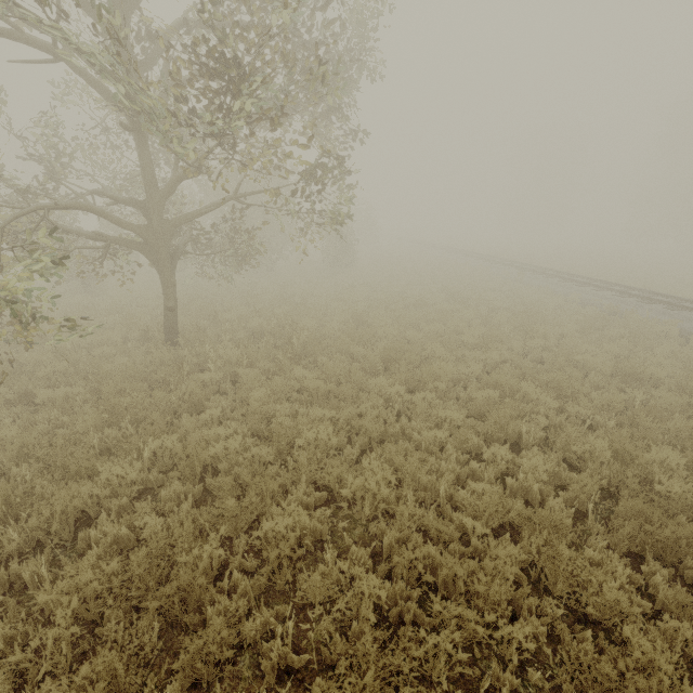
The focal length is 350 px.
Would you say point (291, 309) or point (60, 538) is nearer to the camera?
point (60, 538)

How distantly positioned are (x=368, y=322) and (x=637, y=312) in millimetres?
10796

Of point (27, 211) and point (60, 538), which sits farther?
point (27, 211)

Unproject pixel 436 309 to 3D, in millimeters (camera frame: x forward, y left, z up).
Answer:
(14367, -3749, 1549)

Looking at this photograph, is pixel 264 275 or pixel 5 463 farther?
pixel 264 275

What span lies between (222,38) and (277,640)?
8.20 metres

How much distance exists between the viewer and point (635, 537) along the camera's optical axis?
449 centimetres

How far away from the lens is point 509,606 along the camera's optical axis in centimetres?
353

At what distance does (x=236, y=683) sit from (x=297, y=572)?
1.13 meters

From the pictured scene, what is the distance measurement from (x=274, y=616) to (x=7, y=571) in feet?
10.6

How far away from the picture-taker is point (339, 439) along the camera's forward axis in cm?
596

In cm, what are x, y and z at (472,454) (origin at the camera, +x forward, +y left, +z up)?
(618, -225, -192)

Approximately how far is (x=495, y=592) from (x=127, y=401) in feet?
21.2

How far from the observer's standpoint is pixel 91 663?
3264mm

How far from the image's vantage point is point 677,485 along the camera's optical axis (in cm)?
487

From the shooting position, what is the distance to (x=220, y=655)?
3.04 m

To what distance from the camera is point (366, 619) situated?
363 cm

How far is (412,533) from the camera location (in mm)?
4695

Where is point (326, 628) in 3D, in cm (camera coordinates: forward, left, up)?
(356, 21, -290)

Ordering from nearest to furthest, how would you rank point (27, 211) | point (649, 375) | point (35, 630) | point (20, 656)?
point (20, 656), point (35, 630), point (27, 211), point (649, 375)

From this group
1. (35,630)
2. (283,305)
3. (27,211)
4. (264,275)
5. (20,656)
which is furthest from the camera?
(264,275)
